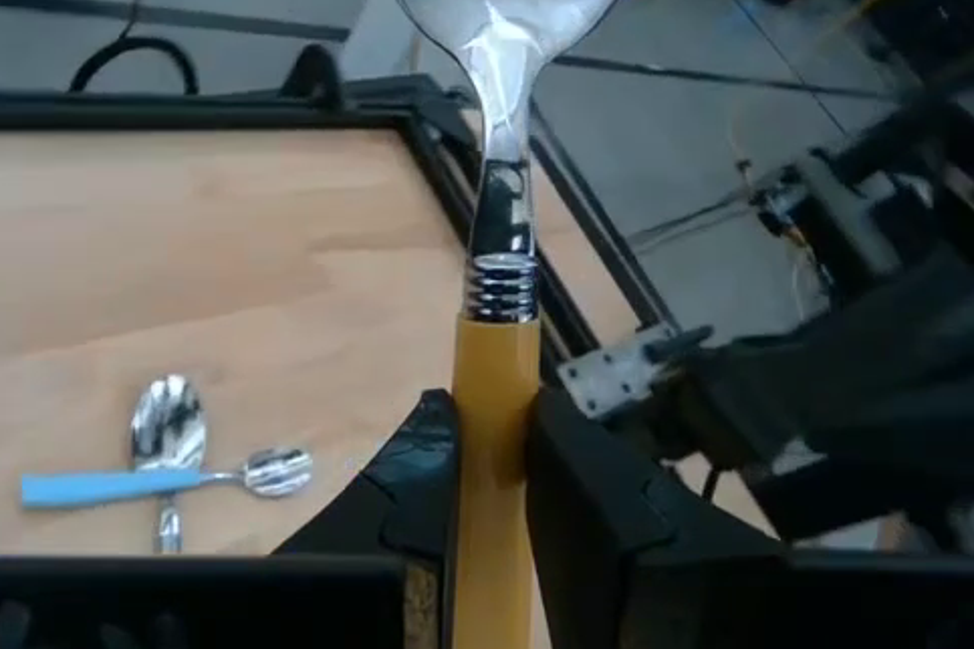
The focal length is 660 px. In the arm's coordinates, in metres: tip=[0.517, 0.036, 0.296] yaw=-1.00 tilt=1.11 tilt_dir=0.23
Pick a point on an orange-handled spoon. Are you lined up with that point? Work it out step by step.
Orange-handled spoon: at (495, 244)
Going straight down, the gripper lands at: (475, 423)
Error right in the image ≈ -0.015 m, ignoring height (the point only appears right of the landing spot because of the viewpoint)
Error up in the image ≈ 0.013 m
Image right, in the arm's axes = (cos(yaw), sin(yaw)) = (cos(-1.00), sin(-1.00)) = (0.540, -0.841)
Image up, in the arm's axes = (-sin(yaw), cos(yaw)) = (0.841, 0.540)
Move = error right × image right + error up × image up = -0.015 × (0.540, -0.841) + 0.013 × (0.841, 0.540) = (0.003, 0.020) m
Goal = tip + move = (0.517, 0.036) + (0.003, 0.020) = (0.520, 0.056) m
Distance to move = √(0.003² + 0.020²) = 0.02022 m
Lined up (within 0.02 m)? 0.02022 ≥ 0.02, so no
